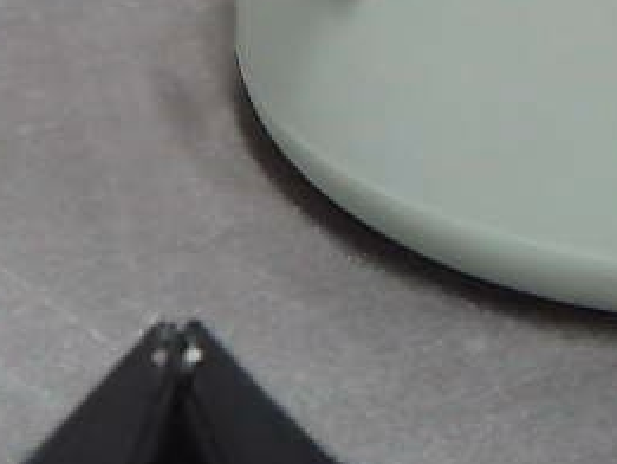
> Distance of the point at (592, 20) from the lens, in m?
0.233
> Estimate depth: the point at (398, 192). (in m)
0.284
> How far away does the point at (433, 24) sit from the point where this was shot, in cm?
25.1
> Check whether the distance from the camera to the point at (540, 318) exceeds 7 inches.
yes
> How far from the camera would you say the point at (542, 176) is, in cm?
25.9
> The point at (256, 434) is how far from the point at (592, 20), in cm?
16.0
